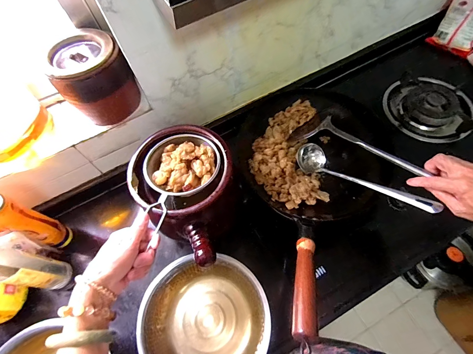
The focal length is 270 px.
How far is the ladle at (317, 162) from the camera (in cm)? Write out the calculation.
Opposite edges: (297, 150), (434, 214)
Actual size: about 31.1 cm
Size in the image = sqrt((434 - 297)^2 + (214 - 150)^2) = 151 px
Depth = focal length * actual size / size in the image = 270 * 31.1 / 151 = 55.6 cm
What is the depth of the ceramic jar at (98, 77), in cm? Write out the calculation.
Opposite edges: (68, 35), (121, 122)
Actual size: about 20.7 cm
Size in the image = sqrt((121 - 68)^2 + (122 - 35)^2) = 102 px
Depth = focal length * actual size / size in the image = 270 * 20.7 / 102 = 54.8 cm
